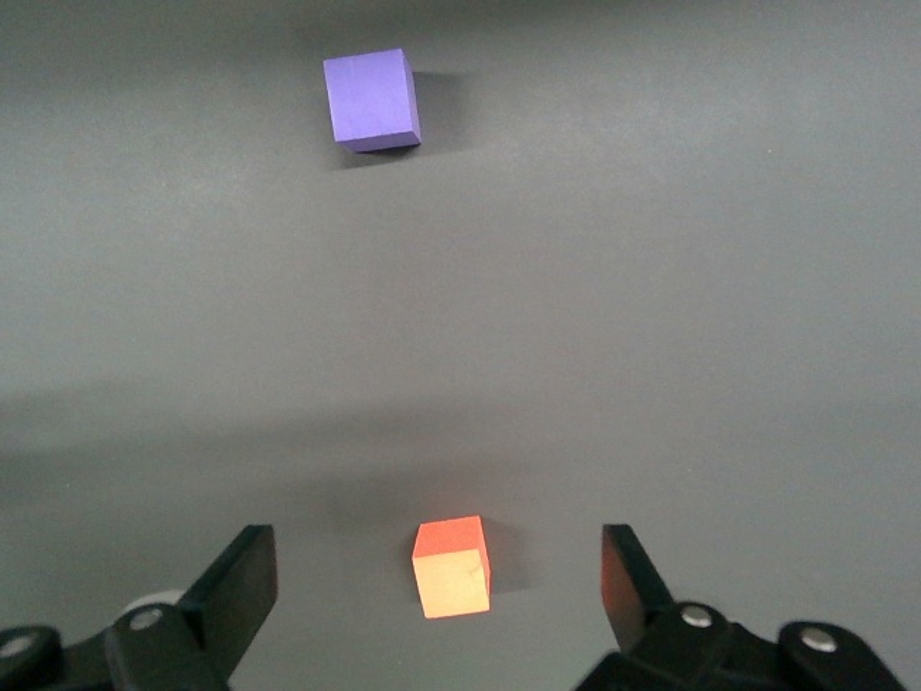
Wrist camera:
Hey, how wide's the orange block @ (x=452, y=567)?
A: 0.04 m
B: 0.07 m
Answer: B
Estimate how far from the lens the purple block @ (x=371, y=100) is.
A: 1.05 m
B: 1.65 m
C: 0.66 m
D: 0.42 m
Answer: D
